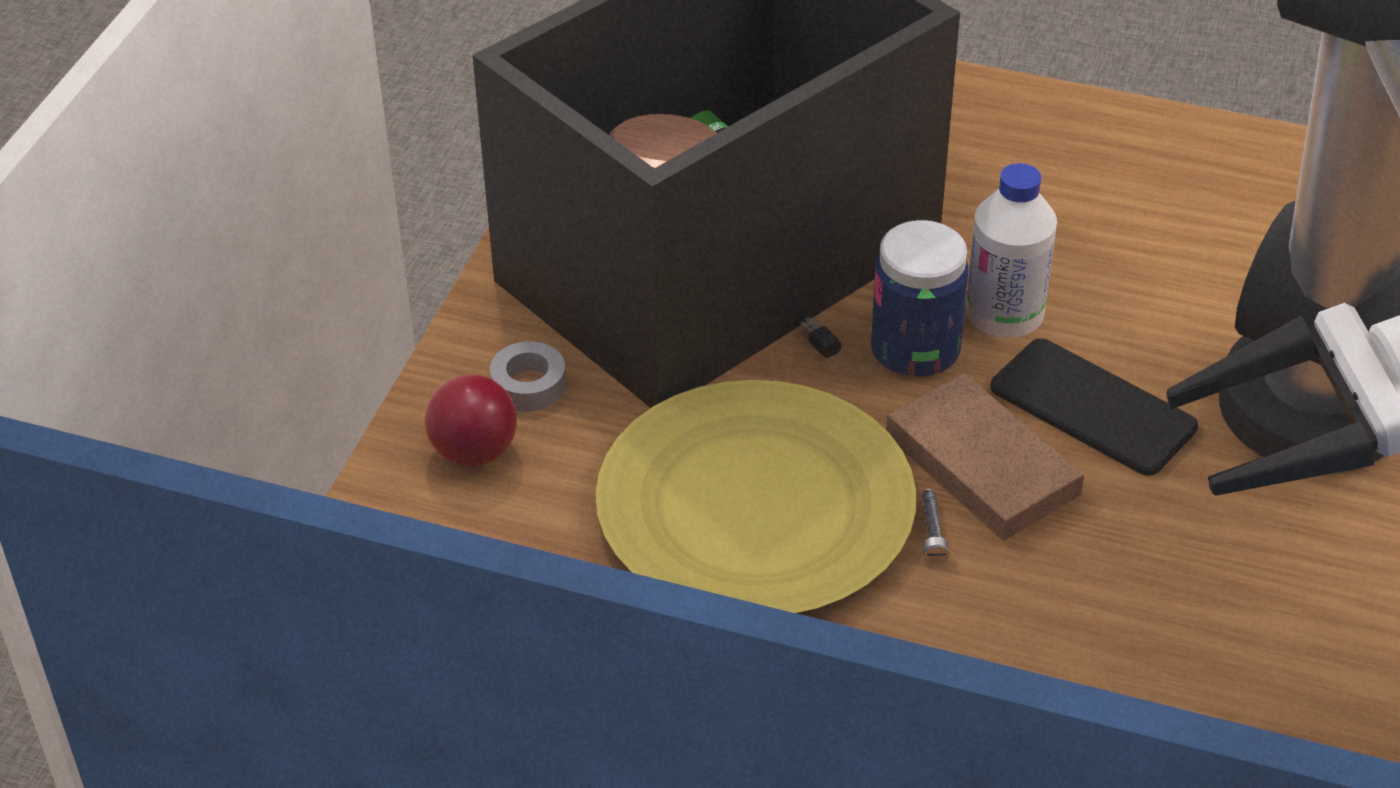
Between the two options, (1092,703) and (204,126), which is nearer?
(1092,703)

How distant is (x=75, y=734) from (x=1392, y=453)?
0.798 metres

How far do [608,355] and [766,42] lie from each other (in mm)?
318

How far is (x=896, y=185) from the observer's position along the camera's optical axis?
173.8cm

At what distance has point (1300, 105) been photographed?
316.6 centimetres

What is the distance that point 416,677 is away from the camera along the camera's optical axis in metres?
1.186

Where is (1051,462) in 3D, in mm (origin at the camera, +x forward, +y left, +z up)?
(1617, -251, -49)

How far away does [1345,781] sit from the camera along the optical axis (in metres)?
1.011

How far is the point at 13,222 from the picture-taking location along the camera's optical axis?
1655mm

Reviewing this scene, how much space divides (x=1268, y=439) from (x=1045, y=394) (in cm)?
16.5

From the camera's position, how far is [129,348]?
6.131ft

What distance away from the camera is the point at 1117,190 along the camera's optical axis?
1866 millimetres

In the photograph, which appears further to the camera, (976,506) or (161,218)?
(161,218)

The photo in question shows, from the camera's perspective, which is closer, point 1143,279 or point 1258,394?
point 1258,394

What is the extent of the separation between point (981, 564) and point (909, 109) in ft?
1.160

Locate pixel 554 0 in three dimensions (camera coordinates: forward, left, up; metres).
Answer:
(3.358, 0.216, 0.584)

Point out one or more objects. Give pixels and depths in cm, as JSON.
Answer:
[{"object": "plate", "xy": [757, 494], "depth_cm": 162.2}, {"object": "box", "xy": [984, 456], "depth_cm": 162.1}]

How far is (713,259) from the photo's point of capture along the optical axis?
1.625 m
